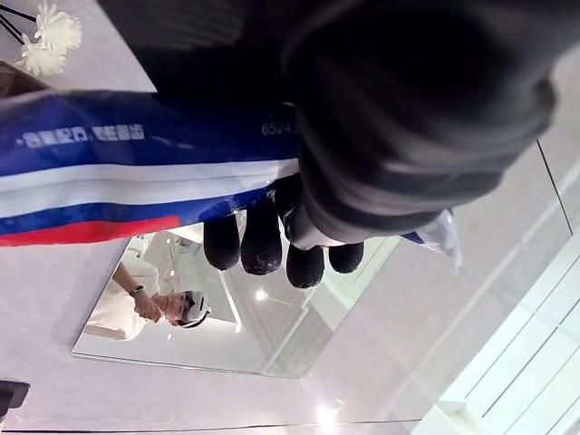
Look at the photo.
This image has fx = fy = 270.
Find the distance between the surface at column 133, row 222 and the camera. I need it in m. Roughly is fine. Tell me briefly.
Somewhere near 0.08 meters.

Next: the surface at column 207, row 377 or the surface at column 25, row 200, which is closer to the camera? Reply in plain English.
The surface at column 25, row 200, by the look of it.

I want to know how far the surface at column 26, row 104 is from the camera. I need it in m. Roughly is fine. Answer in a sentence.
It's 0.06 meters away.

Need depth of the surface at column 99, row 266 from the camera. I need it in m. Roughly is fine. Tell me briefly.
Close to 0.46 meters.

How far does the surface at column 156, row 182 lie from the point of view of this shot (m)? Roughly is fine. Answer in a sentence.
The surface at column 156, row 182 sits about 0.08 meters away.

